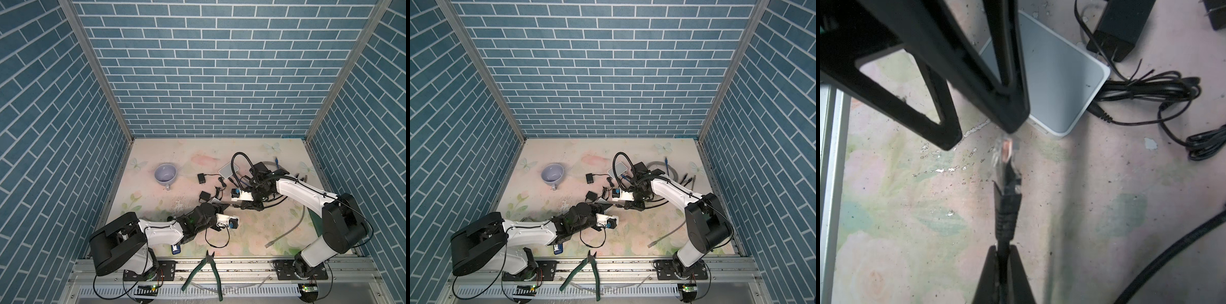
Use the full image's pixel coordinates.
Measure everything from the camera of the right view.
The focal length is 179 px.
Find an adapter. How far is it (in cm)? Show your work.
Pixel: (1124, 16)
Opposite edges: (1104, 10), (1142, 29)
Apparent size = √((1142 − 1104)² + (29 − 10)²) = 42 px
True size ≈ 3.4 cm
Distance from the camera = focal length × true size ÷ apparent size = 179 × 3.4 ÷ 42 = 14.5 cm
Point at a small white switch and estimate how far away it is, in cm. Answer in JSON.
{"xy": [1058, 79], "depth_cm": 15.3}
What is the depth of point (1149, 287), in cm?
15.5
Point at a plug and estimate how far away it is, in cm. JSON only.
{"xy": [1003, 156], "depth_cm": 6.9}
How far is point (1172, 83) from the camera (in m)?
0.12
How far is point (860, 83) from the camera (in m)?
0.08
